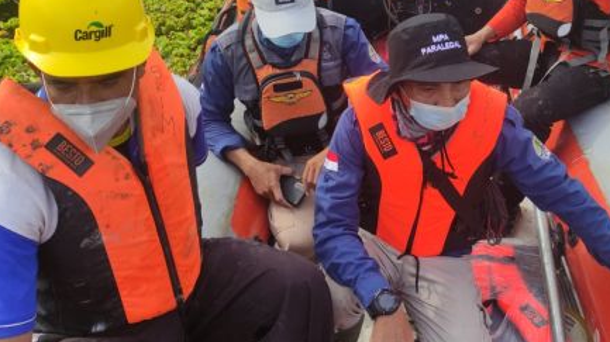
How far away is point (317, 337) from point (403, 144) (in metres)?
0.67

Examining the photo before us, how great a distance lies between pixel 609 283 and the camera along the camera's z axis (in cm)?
237

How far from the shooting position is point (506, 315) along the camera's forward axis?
258cm

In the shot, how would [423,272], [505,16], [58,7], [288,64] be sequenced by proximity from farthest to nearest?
[505,16] → [288,64] → [423,272] → [58,7]

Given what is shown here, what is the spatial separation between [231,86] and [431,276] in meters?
1.28

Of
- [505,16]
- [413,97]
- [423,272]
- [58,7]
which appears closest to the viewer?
[58,7]

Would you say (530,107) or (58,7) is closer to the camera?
(58,7)

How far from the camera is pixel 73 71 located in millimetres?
1630

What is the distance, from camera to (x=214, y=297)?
2134mm

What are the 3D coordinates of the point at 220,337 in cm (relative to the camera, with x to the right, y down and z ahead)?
(-26, 52, 218)

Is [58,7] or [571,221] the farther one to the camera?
[571,221]

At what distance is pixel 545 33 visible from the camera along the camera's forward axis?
336cm

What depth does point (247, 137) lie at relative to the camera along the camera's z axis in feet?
11.2

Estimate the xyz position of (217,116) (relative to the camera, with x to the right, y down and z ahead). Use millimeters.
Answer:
(-399, -252, 3206)

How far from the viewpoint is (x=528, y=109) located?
10.6 feet

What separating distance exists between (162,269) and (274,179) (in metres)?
1.22

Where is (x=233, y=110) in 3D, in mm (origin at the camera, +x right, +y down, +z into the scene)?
(-338, -287, 3299)

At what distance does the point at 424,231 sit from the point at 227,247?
684 mm

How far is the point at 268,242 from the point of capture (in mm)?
3183

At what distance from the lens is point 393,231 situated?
2.43 m

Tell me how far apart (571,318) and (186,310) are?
1460mm

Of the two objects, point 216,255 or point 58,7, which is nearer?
point 58,7

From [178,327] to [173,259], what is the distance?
25 cm
